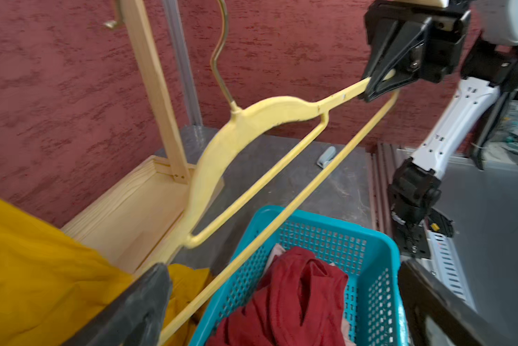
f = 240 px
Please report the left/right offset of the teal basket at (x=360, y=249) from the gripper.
Right by 14.1 centimetres.

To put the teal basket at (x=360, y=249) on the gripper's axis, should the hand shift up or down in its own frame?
Down.

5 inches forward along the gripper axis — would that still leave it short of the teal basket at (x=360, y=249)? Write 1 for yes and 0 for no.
1

